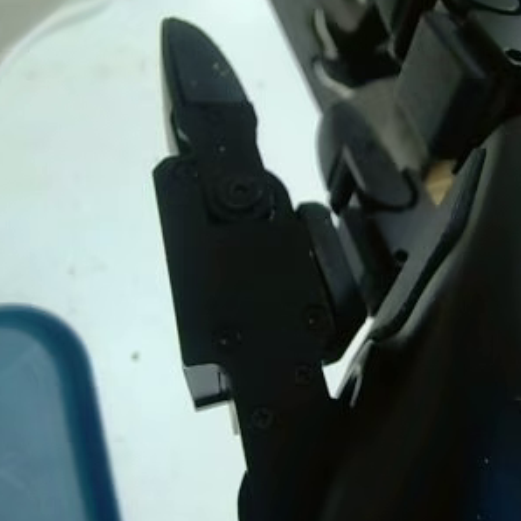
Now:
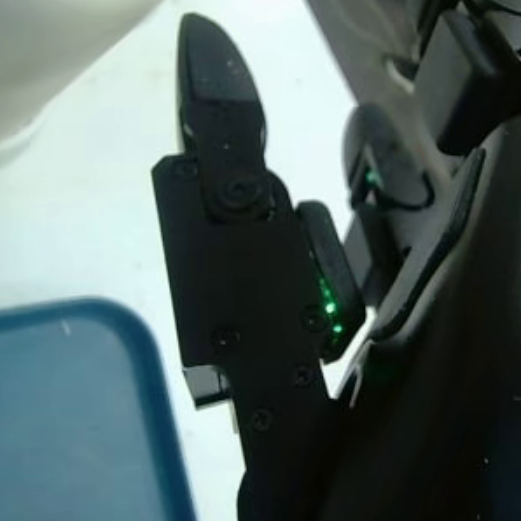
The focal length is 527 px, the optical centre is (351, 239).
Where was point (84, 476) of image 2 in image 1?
[2, 497]
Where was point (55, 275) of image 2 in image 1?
out of view
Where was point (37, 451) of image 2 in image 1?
out of view
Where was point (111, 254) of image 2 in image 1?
[44, 258]
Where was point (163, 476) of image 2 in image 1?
[91, 496]
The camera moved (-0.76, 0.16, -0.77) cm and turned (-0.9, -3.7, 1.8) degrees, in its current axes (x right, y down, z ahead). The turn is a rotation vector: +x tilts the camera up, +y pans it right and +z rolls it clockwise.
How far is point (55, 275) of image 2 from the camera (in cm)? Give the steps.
Match in image 1: out of view, so can't triangulate
Depth ≈ 24.7 cm
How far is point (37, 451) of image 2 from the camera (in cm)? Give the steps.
Match in image 1: out of view, so can't triangulate
Depth ≈ 21.7 cm
